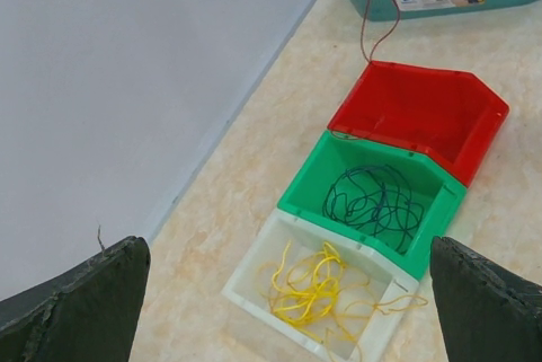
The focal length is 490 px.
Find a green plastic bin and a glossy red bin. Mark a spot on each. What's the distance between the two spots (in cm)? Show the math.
Green plastic bin: at (340, 153), depth ~ 62.3 cm
Glossy red bin: at (427, 111), depth ~ 64.6 cm
Gap across the image ~ 13.2 cm
Depth gap = 64.6 - 62.3 = 2.3 cm
Distance = sqrt(gap across the image**2 + depth gap**2) = sqrt(13.2**2 + 2.3**2) = 13.4 cm
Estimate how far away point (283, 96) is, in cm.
81.2
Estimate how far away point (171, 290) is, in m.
0.694
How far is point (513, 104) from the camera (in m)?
0.612
